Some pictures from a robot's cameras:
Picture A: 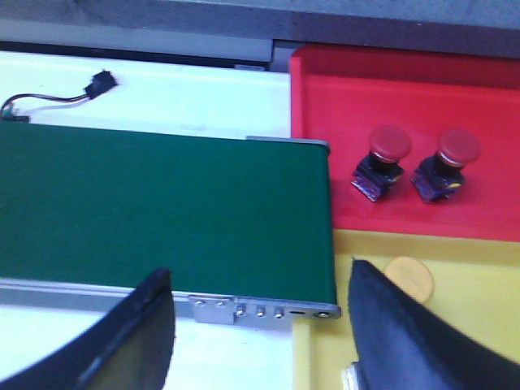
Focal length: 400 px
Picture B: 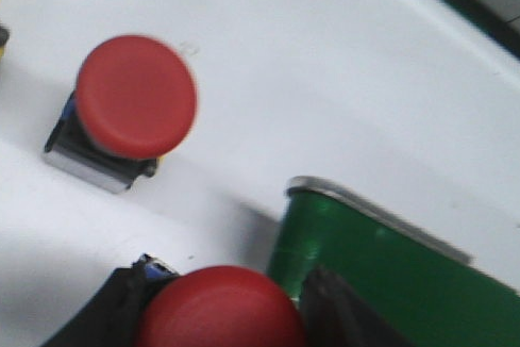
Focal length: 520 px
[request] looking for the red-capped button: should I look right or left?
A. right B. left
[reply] B. left
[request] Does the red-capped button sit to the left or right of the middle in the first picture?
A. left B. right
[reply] B. right
